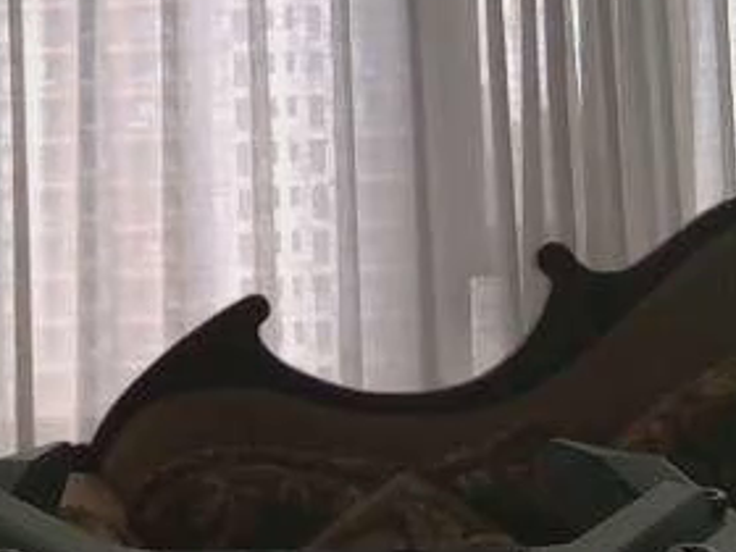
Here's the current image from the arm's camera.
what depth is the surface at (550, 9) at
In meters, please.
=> About 2.48 meters.
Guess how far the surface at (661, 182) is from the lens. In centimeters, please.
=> Depth: 254 centimeters.
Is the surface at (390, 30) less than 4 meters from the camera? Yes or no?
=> Yes
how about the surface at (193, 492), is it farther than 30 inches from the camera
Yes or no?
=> Yes
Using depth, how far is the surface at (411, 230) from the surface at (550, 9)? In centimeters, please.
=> Looks like 62 centimeters.
